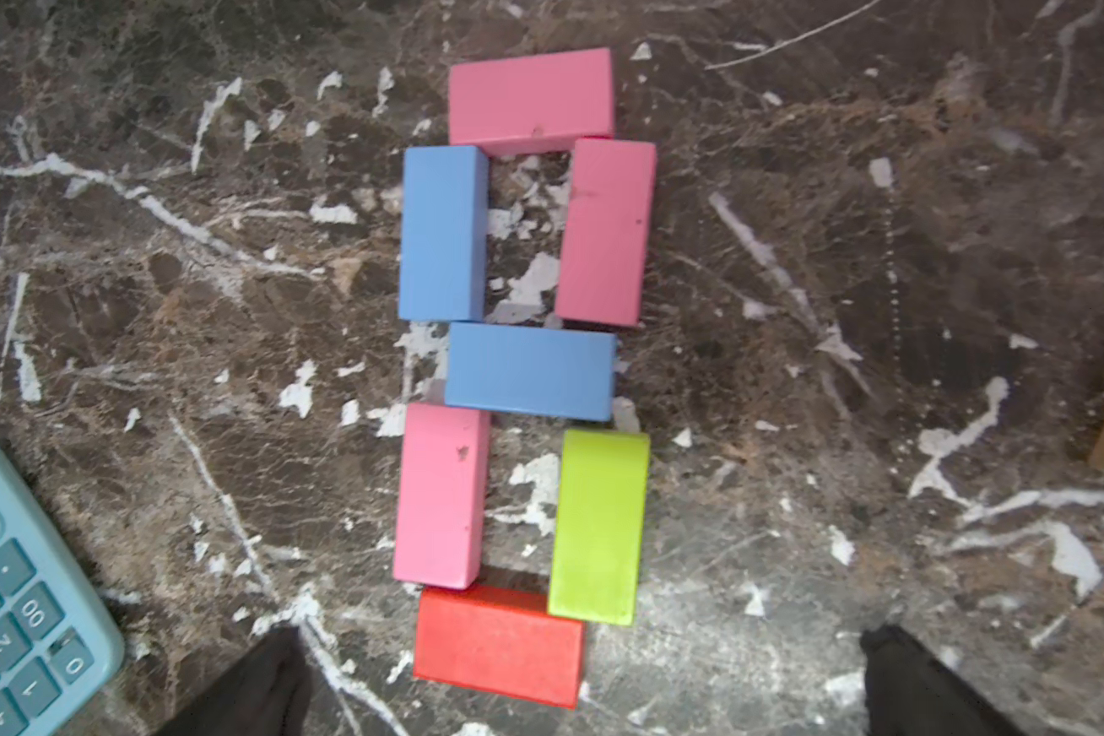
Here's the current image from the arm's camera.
What's the actual width across the green block at (597,520)? A rough figure will do.
Answer: 1 inch
i need the depth for the red block at (489,640)
A rough figure will do.
Answer: 8 inches
I'd like the distance from the camera to the pink block at (523,105). A rough figure will do.
Answer: 8 inches
